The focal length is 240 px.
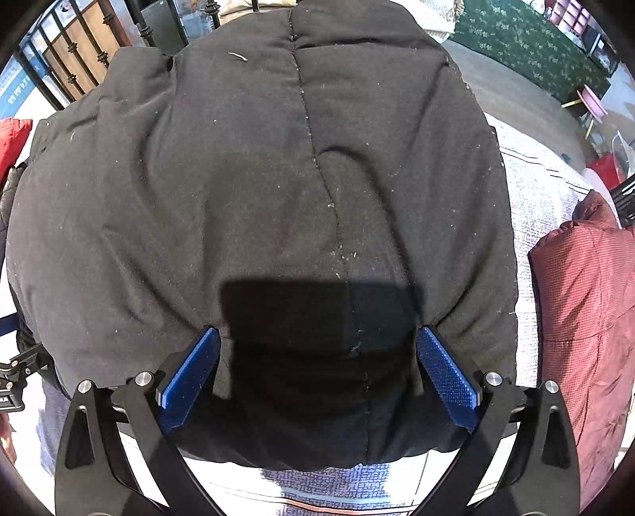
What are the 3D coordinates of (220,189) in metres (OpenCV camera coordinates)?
(-0.051, -0.038, 0.122)

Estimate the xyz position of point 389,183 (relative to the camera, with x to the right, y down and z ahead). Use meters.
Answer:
(0.038, -0.039, 0.118)

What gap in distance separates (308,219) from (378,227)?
0.04 meters

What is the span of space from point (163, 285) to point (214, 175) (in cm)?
6.8

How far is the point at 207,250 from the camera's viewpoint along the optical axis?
119 millimetres

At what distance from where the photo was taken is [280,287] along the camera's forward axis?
11.6 centimetres

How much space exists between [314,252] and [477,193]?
0.10 m

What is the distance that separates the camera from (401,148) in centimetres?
11.8

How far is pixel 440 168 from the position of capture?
0.384 feet

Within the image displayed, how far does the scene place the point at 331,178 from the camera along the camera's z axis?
11.9 centimetres

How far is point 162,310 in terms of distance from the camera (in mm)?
115

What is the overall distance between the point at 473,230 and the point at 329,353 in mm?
101

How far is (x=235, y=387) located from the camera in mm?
113

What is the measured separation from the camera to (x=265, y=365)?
11.5 cm
